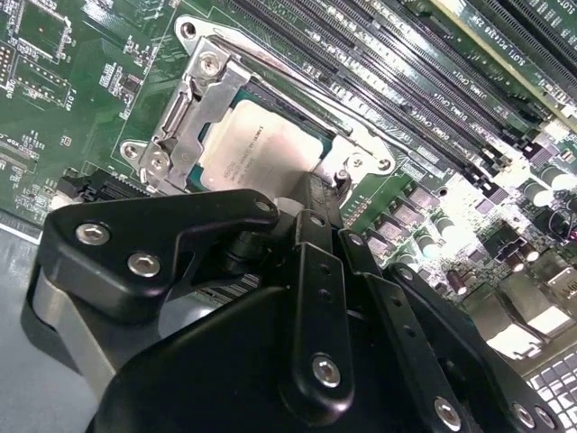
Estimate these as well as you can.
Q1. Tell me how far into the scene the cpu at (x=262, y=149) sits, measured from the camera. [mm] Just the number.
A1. 147

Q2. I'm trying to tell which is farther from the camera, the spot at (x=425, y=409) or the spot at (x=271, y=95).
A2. spot at (x=271, y=95)

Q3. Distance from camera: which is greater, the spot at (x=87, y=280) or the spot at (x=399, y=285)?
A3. spot at (x=399, y=285)

